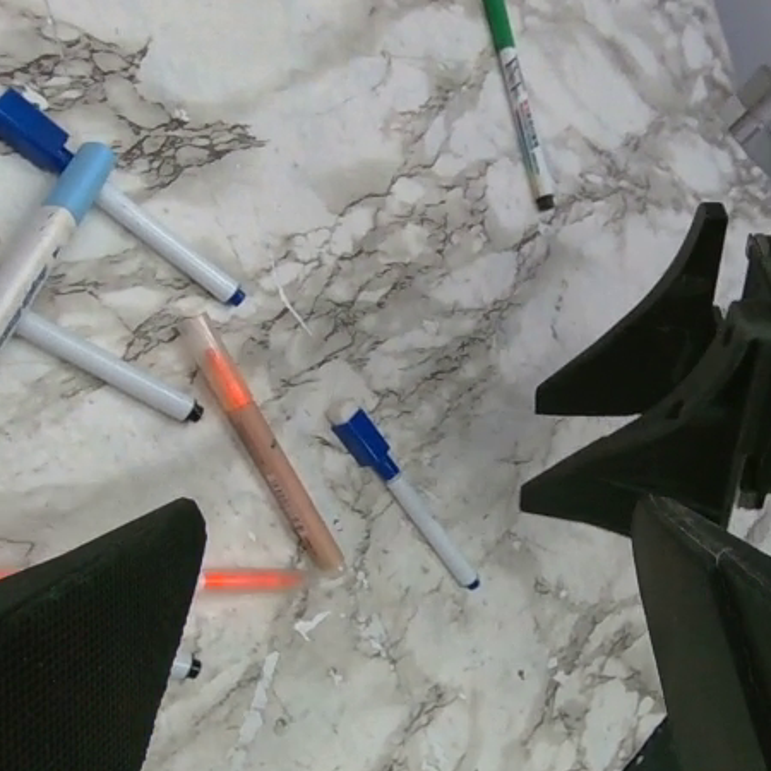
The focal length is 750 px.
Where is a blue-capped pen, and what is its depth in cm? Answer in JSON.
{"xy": [352, 424], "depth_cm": 32.4}
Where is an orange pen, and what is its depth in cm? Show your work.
Location: (220, 372)
Edges: (190, 319), (334, 572)
Apparent span = √((334 − 190)² + (572 − 319)²) = 291 px
Real span ≈ 11.7 cm
Distance from the camera = focal length × real span / apparent span = 750 × 11.7 / 291 = 30.2 cm
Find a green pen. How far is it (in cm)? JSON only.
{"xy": [508, 60], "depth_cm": 45.5}
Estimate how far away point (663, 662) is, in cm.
12.9
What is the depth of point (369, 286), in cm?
35.5
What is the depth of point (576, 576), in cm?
42.4
